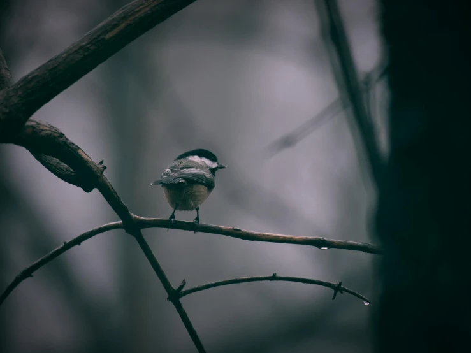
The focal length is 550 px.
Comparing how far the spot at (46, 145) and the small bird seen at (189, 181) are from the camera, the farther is the small bird seen at (189, 181).
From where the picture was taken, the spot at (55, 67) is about 12.5 inches away.
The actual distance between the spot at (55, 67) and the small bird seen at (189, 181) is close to 9.5 inches.
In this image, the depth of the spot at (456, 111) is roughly 12.3 inches.
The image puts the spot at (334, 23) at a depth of 11.1 inches.
